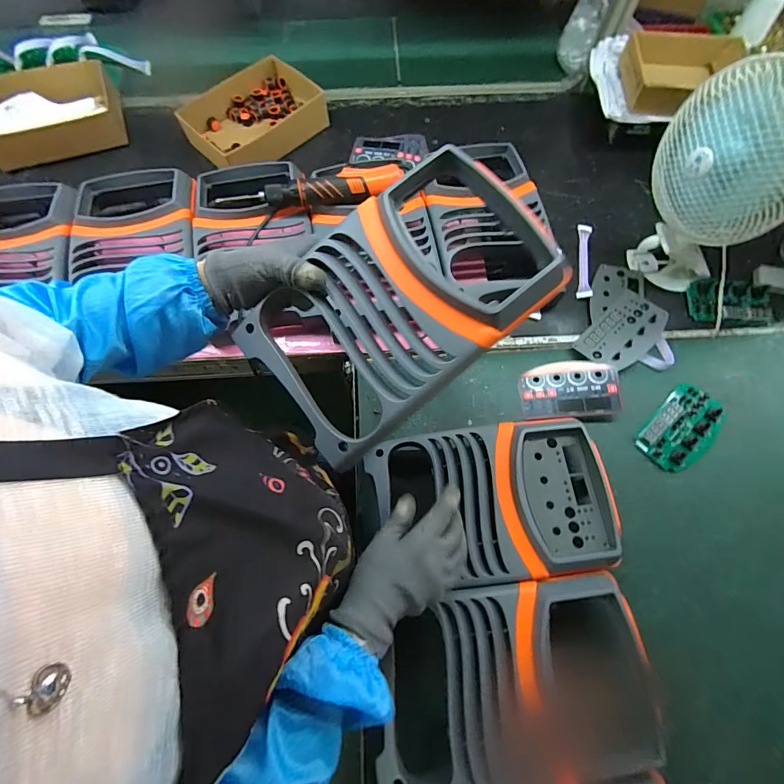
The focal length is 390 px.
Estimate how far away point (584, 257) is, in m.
0.711
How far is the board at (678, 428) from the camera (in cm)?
59.5
